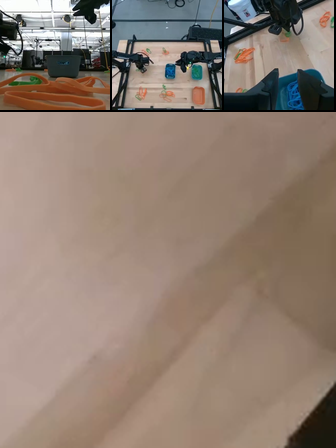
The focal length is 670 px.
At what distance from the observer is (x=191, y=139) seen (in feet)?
0.32

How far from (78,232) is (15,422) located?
4.1 centimetres

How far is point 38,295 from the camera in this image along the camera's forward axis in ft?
0.38

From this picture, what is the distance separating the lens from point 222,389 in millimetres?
114

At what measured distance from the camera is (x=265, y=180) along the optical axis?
9.6 centimetres

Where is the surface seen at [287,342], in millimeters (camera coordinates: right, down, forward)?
(19, 10, 106)

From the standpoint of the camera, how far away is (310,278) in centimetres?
10.1

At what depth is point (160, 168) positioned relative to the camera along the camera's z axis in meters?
0.10

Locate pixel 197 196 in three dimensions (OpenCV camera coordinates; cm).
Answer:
(0.5, -1.2, 10.0)

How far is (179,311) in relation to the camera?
0.359 feet

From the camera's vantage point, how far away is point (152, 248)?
0.11 metres

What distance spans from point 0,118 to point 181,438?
2.37 inches

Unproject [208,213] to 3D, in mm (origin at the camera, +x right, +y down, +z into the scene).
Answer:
(6, -10, 101)

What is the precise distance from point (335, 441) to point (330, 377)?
0.04 m

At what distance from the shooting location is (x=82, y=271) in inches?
4.38

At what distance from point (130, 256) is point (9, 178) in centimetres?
2.1
